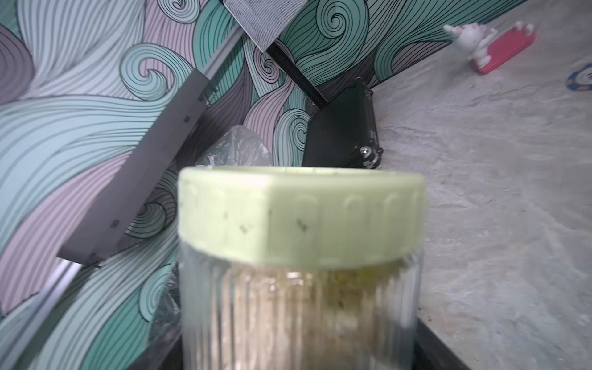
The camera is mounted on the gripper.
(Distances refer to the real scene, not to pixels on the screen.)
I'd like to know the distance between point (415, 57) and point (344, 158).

It's about 389 millimetres.

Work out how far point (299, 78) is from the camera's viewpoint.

The depth is 765 millimetres.

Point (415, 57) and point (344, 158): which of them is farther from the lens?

Point (415, 57) lies farther out.

